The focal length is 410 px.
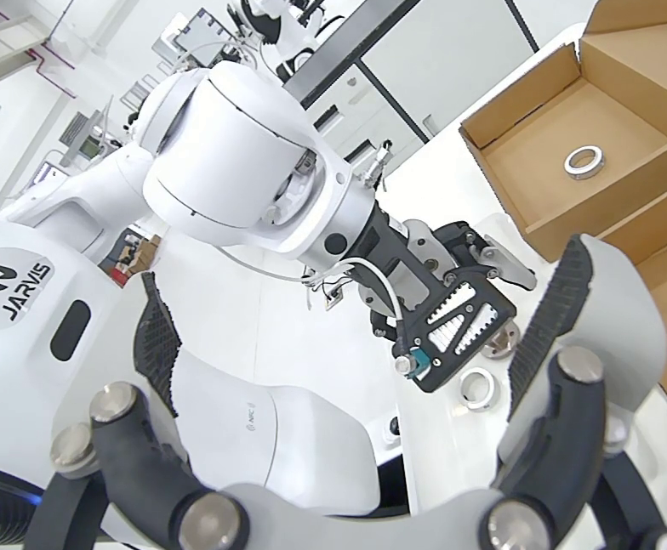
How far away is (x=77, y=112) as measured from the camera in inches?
223.15

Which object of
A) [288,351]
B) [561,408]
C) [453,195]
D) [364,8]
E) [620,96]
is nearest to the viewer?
[561,408]

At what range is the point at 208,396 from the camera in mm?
498

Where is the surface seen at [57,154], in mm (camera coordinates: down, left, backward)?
(-1603, 3699, -5585)

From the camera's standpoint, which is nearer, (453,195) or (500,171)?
(500,171)

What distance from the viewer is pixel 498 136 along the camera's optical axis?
694mm

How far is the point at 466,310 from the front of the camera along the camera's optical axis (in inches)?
8.26

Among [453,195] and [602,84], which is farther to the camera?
[453,195]

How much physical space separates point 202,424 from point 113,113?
6236 mm

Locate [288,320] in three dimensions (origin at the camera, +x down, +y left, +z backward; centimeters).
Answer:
(28.9, 30.3, -261.3)

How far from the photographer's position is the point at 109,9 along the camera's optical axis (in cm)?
513.0

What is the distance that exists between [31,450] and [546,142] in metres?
0.72

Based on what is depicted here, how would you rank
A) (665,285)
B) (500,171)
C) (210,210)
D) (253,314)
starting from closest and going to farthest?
(210,210), (665,285), (500,171), (253,314)

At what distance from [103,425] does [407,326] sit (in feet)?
0.56

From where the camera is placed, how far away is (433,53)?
91.2 cm

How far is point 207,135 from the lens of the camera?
0.23 m

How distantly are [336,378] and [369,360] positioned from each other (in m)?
0.22

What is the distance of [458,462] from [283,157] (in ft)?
1.28

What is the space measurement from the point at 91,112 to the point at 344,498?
6.57 metres

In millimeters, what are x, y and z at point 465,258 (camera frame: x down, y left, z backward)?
(-11, -97, -303)

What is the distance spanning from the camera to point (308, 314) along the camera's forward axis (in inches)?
97.31

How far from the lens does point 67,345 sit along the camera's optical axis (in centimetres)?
38.5

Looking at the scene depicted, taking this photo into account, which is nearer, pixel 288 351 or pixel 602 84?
pixel 602 84
